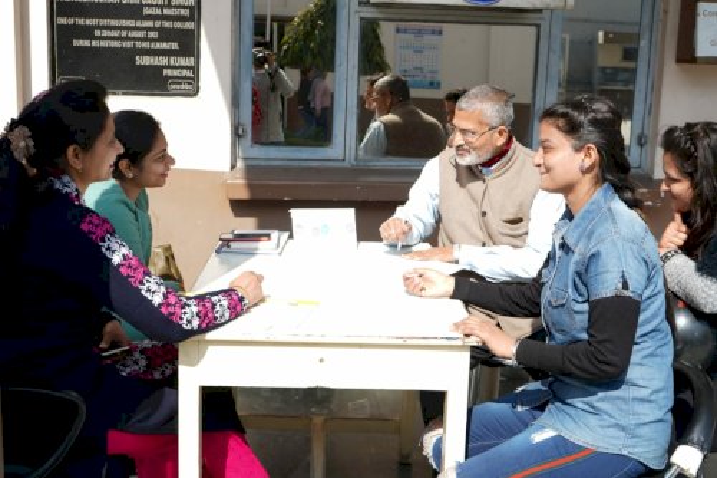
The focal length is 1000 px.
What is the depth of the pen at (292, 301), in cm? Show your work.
Edges: (265, 299), (321, 303)
Real size across the view ≈ 16.4 cm
Apparent size = sqrt((321 - 265)^2 + (303 - 299)^2) = 56 px
Distance = focal length * real size / apparent size = 1000 * 16.4 / 56 = 292.9 cm
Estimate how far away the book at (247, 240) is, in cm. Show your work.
Edges: (218, 241), (287, 241)
Real size across the view ≈ 25.6 cm
Apparent size = 287 - 218 = 69 px
Distance = focal length * real size / apparent size = 1000 * 25.6 / 69 = 371.0 cm
